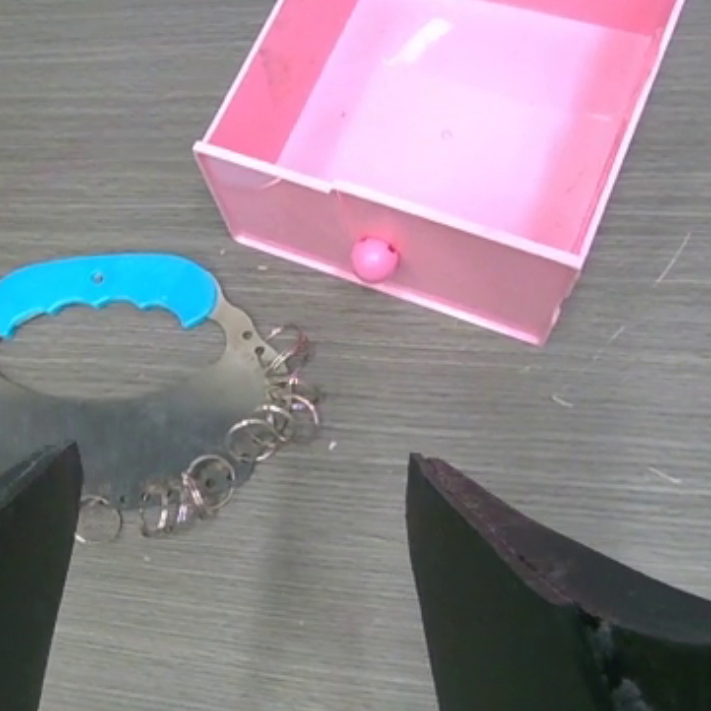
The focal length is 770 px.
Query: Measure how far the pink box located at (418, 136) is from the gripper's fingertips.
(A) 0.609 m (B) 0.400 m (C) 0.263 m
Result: (C)
